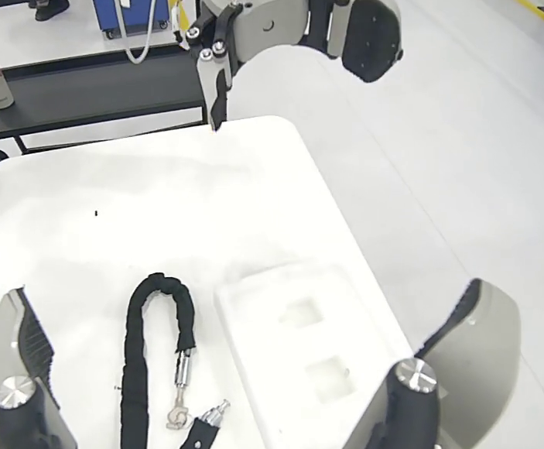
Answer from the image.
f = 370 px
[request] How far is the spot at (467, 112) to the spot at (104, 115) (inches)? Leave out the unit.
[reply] 68
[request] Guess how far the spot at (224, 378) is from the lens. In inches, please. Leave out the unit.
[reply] 18
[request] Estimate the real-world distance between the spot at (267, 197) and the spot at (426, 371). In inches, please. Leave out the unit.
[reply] 23
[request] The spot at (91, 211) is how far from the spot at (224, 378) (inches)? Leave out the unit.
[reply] 14
